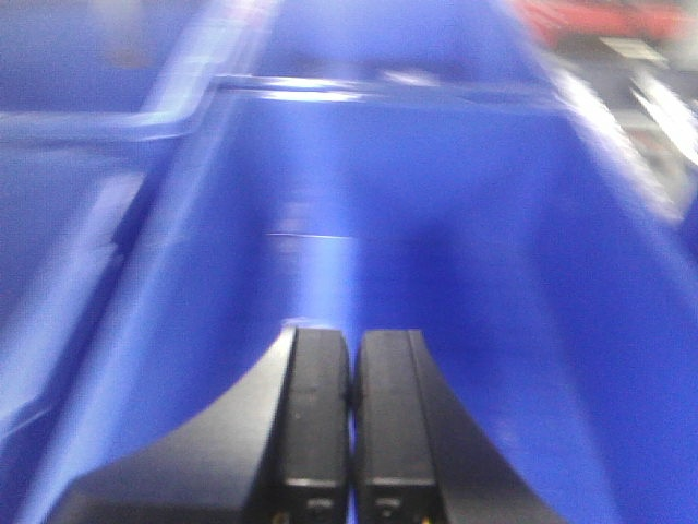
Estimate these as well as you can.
I want to know how far the point at column 402, row 371 is from the point at column 312, row 188. (Unit: cm) Tell me briefly.
About 47.2 centimeters apart.
Tell me the distance between the point at column 152, row 177 and the point at column 682, row 274. (Unit: cm) Tell me briefly.
About 38.5 centimeters.
is the camera less than 100 centimeters away from the point at column 312, row 188
Yes
I'd like the distance from the camera to the point at column 582, row 139. (Unit: cm) Tell me briefly.
48.0 centimeters, roughly.
Which object has the greater depth, the point at column 642, row 454 or the point at column 402, row 371? Answer in a sentence.
The point at column 642, row 454 is farther.
Does the point at column 152, row 177 fall at a range of less than 70 centimeters from the camera?
Yes
How far is the point at column 326, row 386 from me, looking through this camera in cm? Tell me briefly.
Around 10.1 centimeters.
